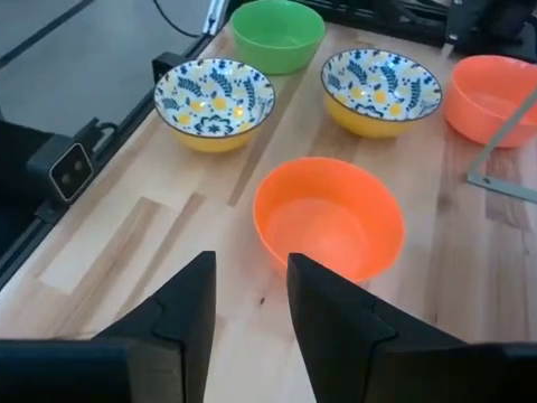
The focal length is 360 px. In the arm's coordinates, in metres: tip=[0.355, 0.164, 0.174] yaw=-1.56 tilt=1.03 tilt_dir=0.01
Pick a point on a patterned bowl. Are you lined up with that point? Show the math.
Patterned bowl: at (214, 94)
Where the gripper would land if it went straight down: (228, 390)
Offset right in the picture ≈ -0.014 m
Offset up in the picture ≈ 0.294 m
Picture right, in the arm's axes = (cos(yaw), sin(yaw)) = (cos(-1.56), sin(-1.56)) = (0.011, -1.000)
Picture up, in the arm's axes = (-sin(yaw), cos(yaw)) = (1.000, 0.011)
Move = offset right × picture right + offset up × picture up = -0.014 × (0.011, -1.000) + 0.294 × (1.000, 0.011) = (0.294, 0.017) m
Goal = tip + move = (0.355, 0.164) + (0.294, 0.017) = (0.649, 0.181) m
Length of the move = √(0.294² + 0.017²) = 0.294 m
Lined up (within 0.02 m)? 0.294 ≥ 0.02, so no
